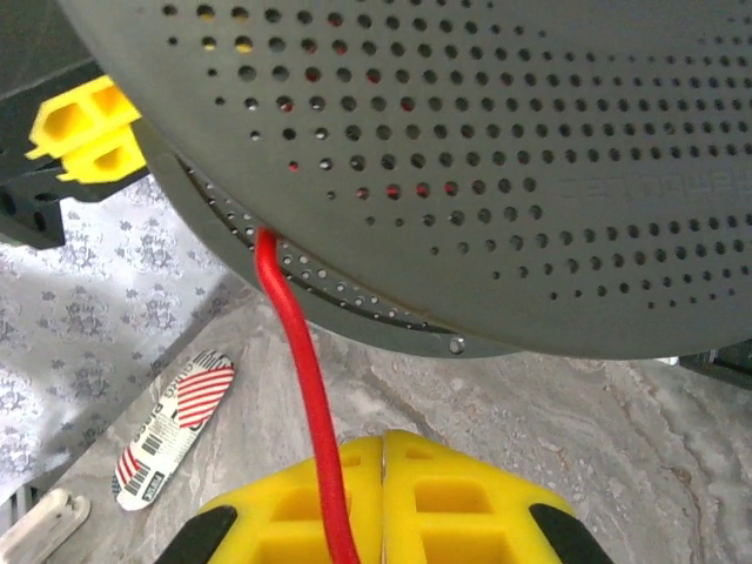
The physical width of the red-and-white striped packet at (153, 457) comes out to 0.053 meters.
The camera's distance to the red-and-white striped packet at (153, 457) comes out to 0.430 meters.
